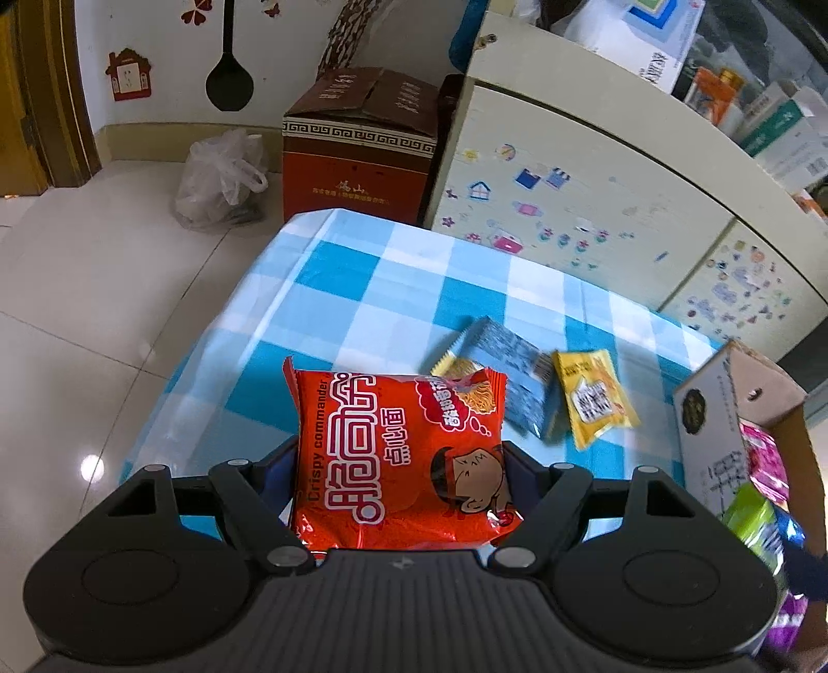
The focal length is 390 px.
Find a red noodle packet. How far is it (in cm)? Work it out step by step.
Position in the image: (399, 456)
Edge pixels: (297, 454), (501, 451)
Apparent size = √((501 - 297)² + (454 - 451)²) = 204 px
Real size ≈ 7.0 cm
Distance from the camera = focal length · real size / apparent size = 390 · 7.0 / 204 = 13.4 cm
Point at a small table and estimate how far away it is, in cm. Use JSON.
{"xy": [363, 269], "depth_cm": 29.4}
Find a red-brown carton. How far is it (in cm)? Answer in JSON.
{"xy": [363, 150], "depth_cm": 44.7}
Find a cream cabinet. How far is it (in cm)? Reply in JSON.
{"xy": [594, 207], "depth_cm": 27.7}
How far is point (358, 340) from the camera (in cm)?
25.6
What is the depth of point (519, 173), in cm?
27.2
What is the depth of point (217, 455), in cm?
19.6
